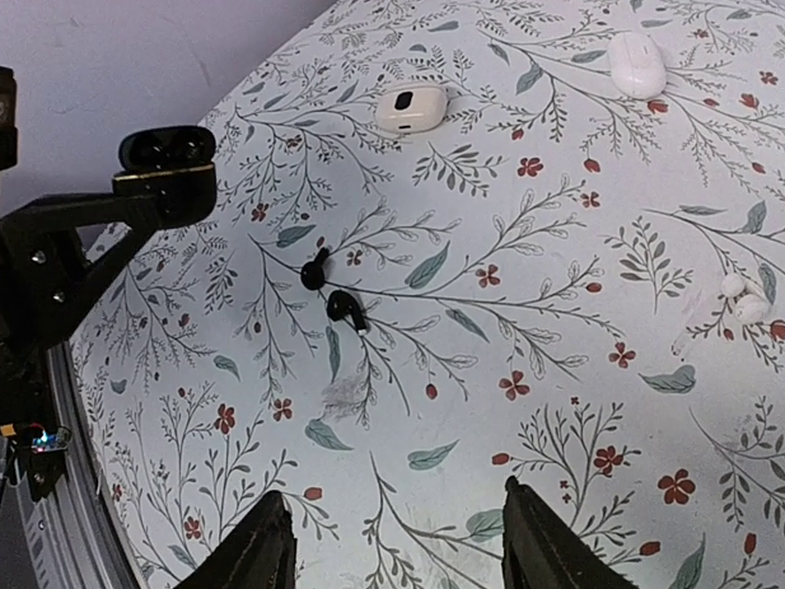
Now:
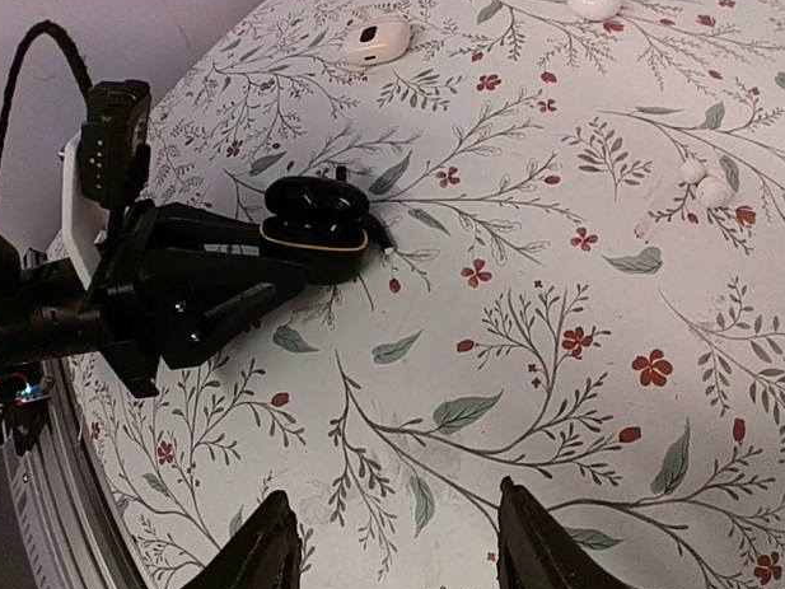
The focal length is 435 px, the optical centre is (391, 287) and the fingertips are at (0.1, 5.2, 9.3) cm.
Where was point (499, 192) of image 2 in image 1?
[540, 298]
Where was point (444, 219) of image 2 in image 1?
[483, 324]
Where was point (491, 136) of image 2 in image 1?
[533, 232]
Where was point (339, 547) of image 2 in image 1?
out of view
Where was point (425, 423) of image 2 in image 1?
[458, 530]
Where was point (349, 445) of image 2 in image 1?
[382, 545]
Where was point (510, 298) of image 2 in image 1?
[547, 413]
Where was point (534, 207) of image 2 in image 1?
[575, 318]
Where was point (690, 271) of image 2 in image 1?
[721, 390]
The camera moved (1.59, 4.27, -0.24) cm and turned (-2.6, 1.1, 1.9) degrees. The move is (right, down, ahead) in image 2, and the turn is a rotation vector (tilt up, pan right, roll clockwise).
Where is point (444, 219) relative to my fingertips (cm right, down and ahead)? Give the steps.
In image 1: (483, 324)
Lens distortion: small
Corrected for the turn = (483, 324) rotated by (2.6, -1.1, -1.9) degrees = (475, 301)
Parallax in y = 301 - 219 = 82 px
Pixels from centre = 301 - 287 = 14 px
Depth = (focal length * move down - pixels from centre * move ahead) / parallax = (435 * 4.27 - 14 * (-0.24)) / 82 = (1857.45 - (-3.36)) / 82 = 1860.81 / 82 = 22.7 cm
Right of the camera = (x - centre x) * depth / focal length = (444 - 391) * 22.7 / 435 = 2.8 cm
Down from the camera = (y - centre y) * depth / focal length = (219 - 287) * 22.7 / 435 = -3.5 cm
From the fingertips = (right, down, depth) - fingertips = (2.8, -3.5, 22.7) - (0.1, 5.2, 9.3) = (2.7, -8.7, 13.4) cm
Is that point where the fingertips would close? no
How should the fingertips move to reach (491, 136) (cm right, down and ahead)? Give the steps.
In image 1: (533, 232)
Lens distortion: too large to triangulate
Depth ≈ 23.5 cm
Right of the camera ≈ 5.8 cm
Down from the camera ≈ -8.6 cm
From the fingertips = (right, down, depth) - fingertips = (5.8, -8.6, 23.5) - (0.1, 5.2, 9.3) = (5.7, -13.8, 14.2) cm
Is that point where the fingertips would close? no
